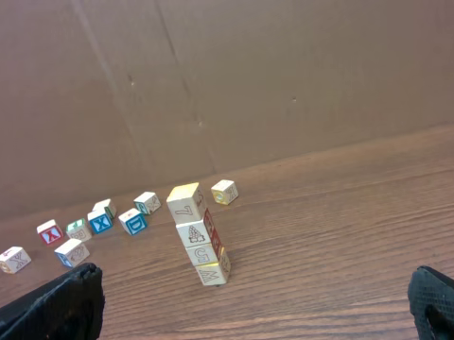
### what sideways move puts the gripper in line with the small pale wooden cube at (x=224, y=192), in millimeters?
left 67 mm

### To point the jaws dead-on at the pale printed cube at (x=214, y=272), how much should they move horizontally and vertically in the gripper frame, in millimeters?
left 57 mm / down 182 mm

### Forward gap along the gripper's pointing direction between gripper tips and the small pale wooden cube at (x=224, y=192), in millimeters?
376 mm

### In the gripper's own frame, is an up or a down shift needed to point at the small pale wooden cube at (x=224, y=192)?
down

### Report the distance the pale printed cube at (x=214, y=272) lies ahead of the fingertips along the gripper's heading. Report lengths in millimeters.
197 mm

